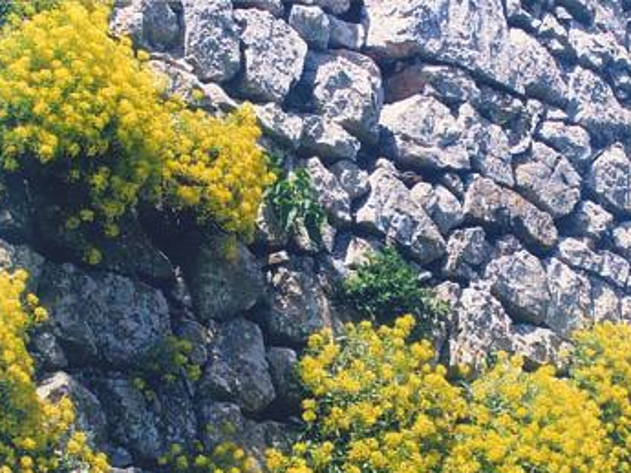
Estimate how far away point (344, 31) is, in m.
7.875
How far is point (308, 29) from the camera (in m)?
7.594
